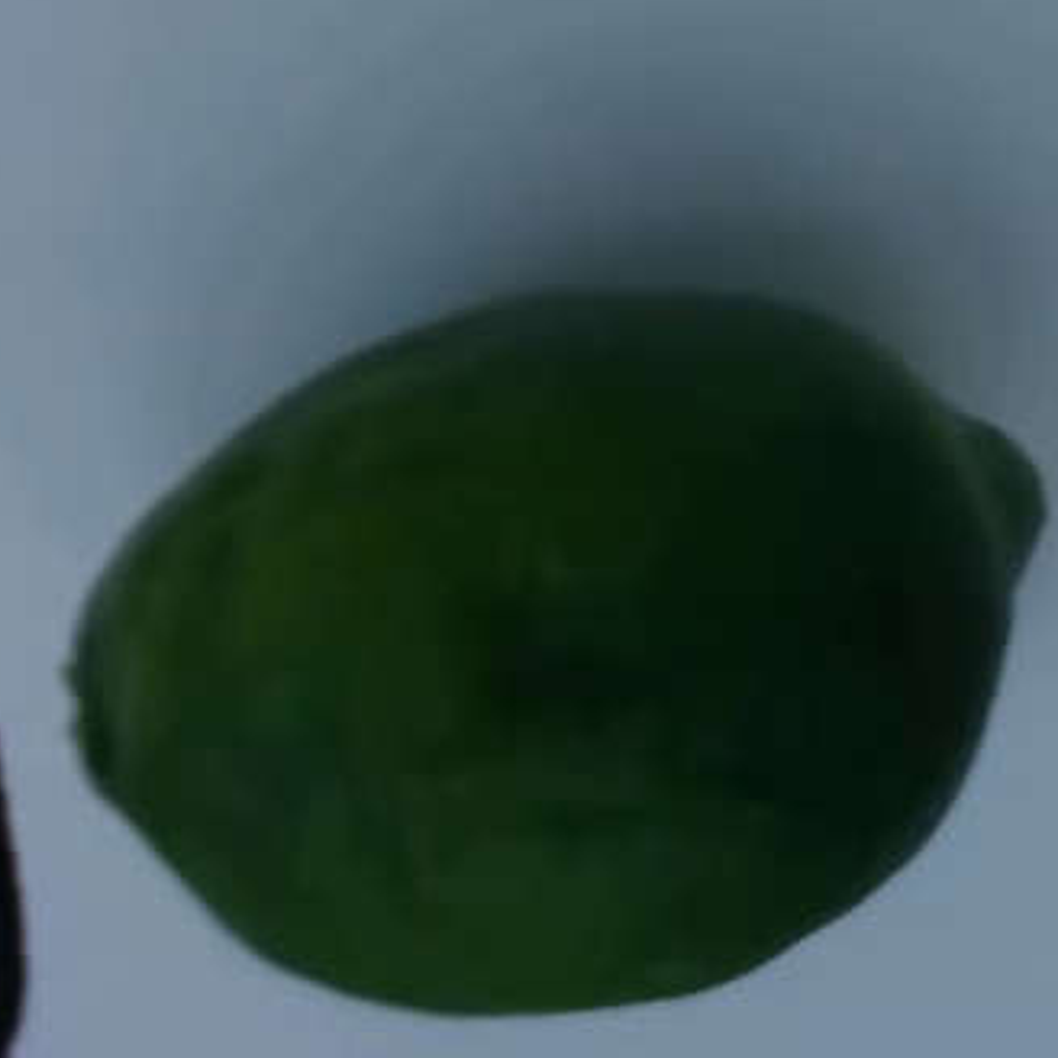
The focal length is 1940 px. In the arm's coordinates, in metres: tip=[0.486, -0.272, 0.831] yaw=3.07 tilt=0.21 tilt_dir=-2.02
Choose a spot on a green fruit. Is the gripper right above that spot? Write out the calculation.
Green fruit: at (553, 643)
Where the gripper would land: (705, 561)
Offset right in the picture ≈ -0.013 m
Offset up in the picture ≈ -0.005 m
Picture right, in the arm's axes = (cos(yaw), sin(yaw)) = (cos(3.07), sin(3.07)) = (-0.997, 0.072)
Picture up, in the arm's axes = (-sin(yaw), cos(yaw)) = (-0.072, -0.997)
Move = offset right × picture right + offset up × picture up = -0.013 × (-0.997, 0.072) + (-0.005) × (-0.072, -0.997) = (0.013, 0.004) m
Goal = tip + move = (0.486, -0.272) + (0.013, 0.004) = (0.499, -0.268) m
Distance to move = √(0.013² + 0.004²) = 0.014 m
Lined up (within 0.02 m)? 0.014 < 0.02, so yes
